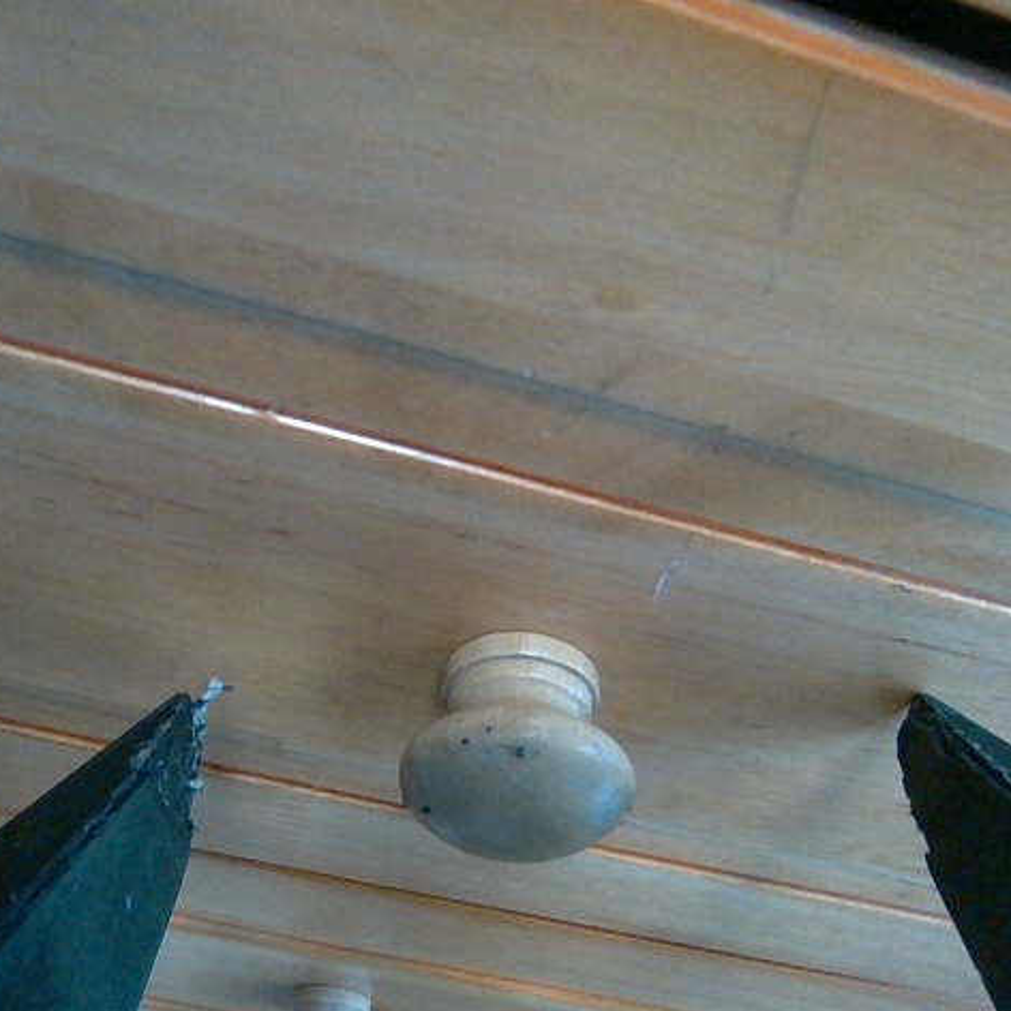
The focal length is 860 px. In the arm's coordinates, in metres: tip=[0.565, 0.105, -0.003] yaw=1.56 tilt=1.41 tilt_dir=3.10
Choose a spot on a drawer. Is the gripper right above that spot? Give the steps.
Drawer: at (423, 493)
Where the gripper would land: (533, 715)
Offset right in the picture: about -0.018 m
Offset up in the picture: about 0.005 m
Picture right, in the arm's axes = (cos(yaw), sin(yaw)) = (cos(1.56), sin(1.56)) = (0.011, 1.000)
Picture up, in the arm's axes = (-sin(yaw), cos(yaw)) = (-1.000, 0.011)
Move = offset right * picture right + offset up * picture up = -0.018 * (0.011, 1.000) + 0.005 * (-1.000, 0.011) = (-0.005, -0.018) m
Target = tip + move = (0.565, 0.105) + (-0.005, -0.018) = (0.560, 0.087) m
Distance to move = sqrt((-0.005)^2 + (-0.018)^2) = 0.019 m
Lined up (within 0.02 m)? 0.019 < 0.02, so yes
